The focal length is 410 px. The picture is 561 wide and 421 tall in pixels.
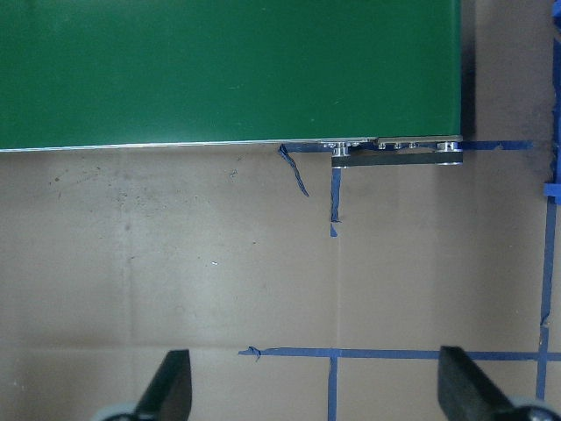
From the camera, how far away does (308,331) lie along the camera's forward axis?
0.480 meters

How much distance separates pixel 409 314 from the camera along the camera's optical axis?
0.470 metres

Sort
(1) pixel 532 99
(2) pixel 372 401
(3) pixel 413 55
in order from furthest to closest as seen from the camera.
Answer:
(2) pixel 372 401
(1) pixel 532 99
(3) pixel 413 55

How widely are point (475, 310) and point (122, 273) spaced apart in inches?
16.32

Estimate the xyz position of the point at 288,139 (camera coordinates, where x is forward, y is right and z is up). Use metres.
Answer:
(0.393, 0.006, 0.069)

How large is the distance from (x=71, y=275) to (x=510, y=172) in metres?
0.524

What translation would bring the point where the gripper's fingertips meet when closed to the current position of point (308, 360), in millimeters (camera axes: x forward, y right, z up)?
(322, 20, -119)

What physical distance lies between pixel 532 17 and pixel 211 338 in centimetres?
50.9

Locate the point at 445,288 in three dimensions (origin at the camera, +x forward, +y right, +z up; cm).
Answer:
(46.5, 18.6, -9.0)

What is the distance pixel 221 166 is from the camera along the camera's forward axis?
471 mm

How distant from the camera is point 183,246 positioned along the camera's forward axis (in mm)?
481

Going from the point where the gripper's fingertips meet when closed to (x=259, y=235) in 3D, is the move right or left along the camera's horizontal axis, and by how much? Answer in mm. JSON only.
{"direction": "left", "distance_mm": 39}

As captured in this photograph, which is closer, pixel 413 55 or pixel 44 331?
pixel 413 55

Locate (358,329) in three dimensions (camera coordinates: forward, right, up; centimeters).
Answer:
(47.5, 8.9, -13.8)

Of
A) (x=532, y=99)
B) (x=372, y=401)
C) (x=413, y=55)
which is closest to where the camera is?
(x=413, y=55)

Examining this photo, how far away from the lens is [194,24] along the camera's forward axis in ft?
1.289

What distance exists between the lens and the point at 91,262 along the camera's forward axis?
49.0 cm

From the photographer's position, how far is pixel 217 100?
396 millimetres

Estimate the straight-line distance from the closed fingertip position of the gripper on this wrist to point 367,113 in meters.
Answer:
0.281

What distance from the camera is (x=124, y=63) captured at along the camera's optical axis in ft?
1.311

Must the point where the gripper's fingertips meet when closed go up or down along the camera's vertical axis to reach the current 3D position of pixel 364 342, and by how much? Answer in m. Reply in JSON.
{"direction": "down", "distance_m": 0.096}

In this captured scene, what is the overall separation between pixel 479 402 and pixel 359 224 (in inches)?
14.01

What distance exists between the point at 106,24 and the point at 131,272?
271mm

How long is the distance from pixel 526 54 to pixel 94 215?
520mm

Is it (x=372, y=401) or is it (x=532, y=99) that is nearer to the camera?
(x=532, y=99)

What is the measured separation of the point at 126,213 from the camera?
0.482m

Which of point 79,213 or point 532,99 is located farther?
point 79,213
